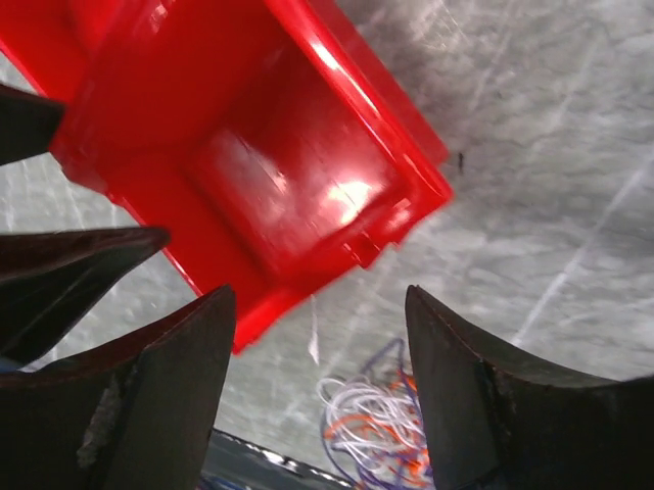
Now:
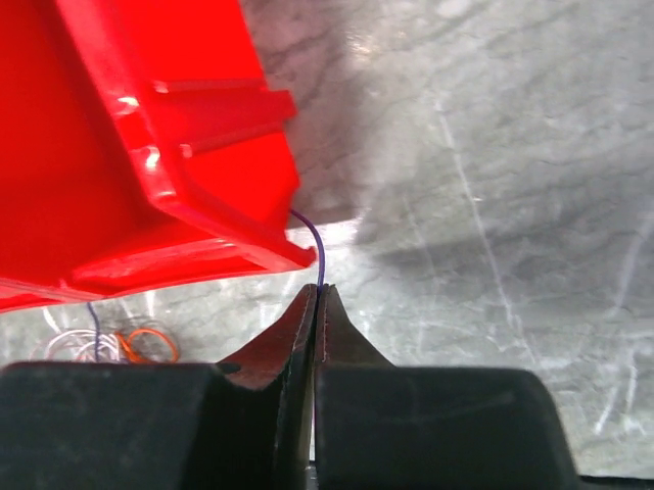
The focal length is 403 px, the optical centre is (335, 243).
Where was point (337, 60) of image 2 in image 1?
out of view
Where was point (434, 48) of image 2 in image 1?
out of view
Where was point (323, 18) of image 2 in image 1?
out of view
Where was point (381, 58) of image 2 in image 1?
out of view
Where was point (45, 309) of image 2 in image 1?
[311, 340]
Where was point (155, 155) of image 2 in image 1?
moved
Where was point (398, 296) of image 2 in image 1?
out of view
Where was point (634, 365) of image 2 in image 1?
out of view
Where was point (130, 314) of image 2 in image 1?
hidden
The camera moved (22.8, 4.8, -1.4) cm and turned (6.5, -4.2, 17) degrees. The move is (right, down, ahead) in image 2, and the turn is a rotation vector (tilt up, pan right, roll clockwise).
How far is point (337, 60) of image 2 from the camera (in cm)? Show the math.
In image 1: out of view, so can't triangulate
Depth ≈ 14.3 cm
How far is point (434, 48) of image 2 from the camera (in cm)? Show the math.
In image 1: out of view, so can't triangulate
Depth ≈ 13.0 cm
